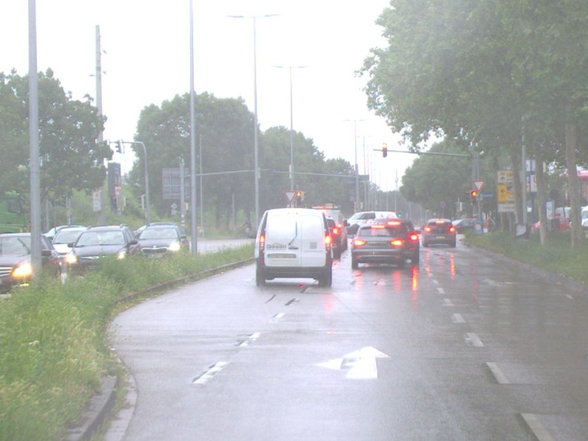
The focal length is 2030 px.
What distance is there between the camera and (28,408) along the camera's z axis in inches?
458

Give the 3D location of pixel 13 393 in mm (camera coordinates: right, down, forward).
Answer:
(-1642, 1009, 11974)

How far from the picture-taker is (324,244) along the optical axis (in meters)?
46.2

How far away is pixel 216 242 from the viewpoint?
60.2 metres

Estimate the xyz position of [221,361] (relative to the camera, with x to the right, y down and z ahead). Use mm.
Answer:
(-790, 1534, 22264)

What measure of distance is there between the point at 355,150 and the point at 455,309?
9.87 feet

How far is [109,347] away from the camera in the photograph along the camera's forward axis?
60.3ft

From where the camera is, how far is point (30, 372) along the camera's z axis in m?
14.4

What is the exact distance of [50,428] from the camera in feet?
38.8

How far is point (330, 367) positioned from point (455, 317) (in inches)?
450

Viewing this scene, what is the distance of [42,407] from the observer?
1164 cm

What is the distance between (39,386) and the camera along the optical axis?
13500 mm

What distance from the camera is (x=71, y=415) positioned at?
543 inches

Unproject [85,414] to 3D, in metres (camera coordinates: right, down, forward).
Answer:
(-1.44, 1.33, 14.04)

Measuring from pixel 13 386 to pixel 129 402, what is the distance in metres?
2.58
